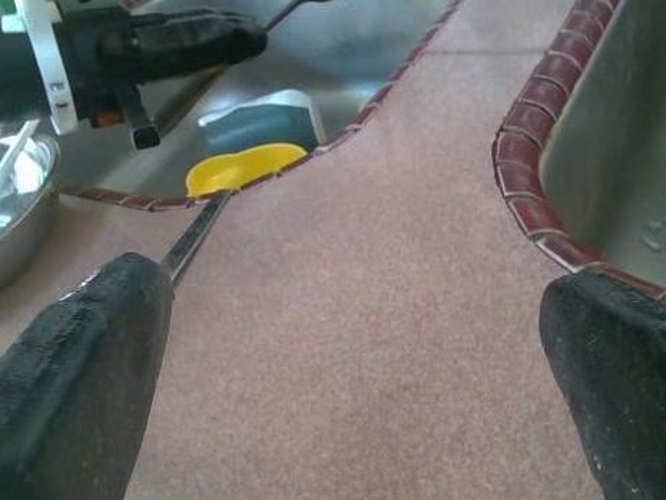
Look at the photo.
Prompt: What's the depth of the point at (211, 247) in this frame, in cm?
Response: It's about 22.5 cm away.

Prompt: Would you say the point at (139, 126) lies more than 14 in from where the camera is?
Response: No

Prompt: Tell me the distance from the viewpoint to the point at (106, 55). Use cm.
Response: 26.2 cm, roughly.

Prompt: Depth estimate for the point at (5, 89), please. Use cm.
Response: That's 25.1 cm.

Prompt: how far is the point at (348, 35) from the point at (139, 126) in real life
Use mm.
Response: Around 333 mm, point to point.

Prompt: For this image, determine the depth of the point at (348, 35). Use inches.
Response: 21.3 in, roughly.

